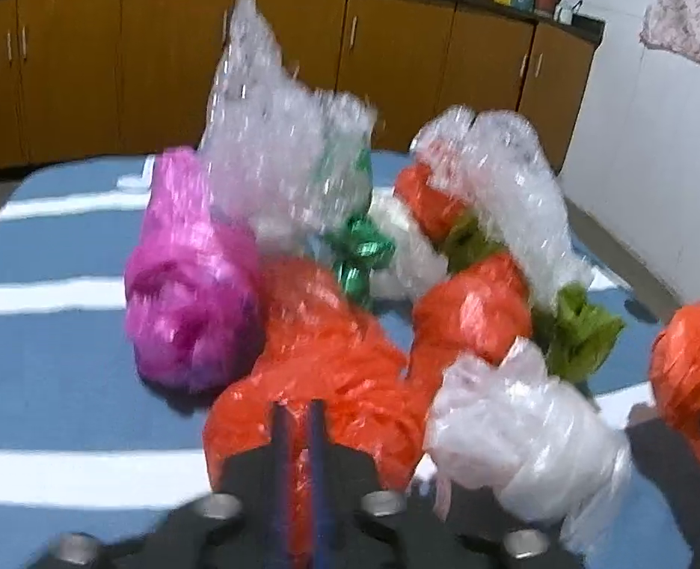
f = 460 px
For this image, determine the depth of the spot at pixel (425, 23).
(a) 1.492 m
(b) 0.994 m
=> (a)
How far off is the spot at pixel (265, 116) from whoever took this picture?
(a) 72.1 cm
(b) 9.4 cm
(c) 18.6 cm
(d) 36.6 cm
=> (c)
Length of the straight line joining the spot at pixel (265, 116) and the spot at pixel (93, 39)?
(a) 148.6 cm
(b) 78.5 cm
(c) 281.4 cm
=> (a)
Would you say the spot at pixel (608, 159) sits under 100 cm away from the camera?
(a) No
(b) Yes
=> (a)
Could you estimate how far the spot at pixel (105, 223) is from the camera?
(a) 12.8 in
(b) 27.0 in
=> (a)
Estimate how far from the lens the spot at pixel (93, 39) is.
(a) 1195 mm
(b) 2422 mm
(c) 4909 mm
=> (a)
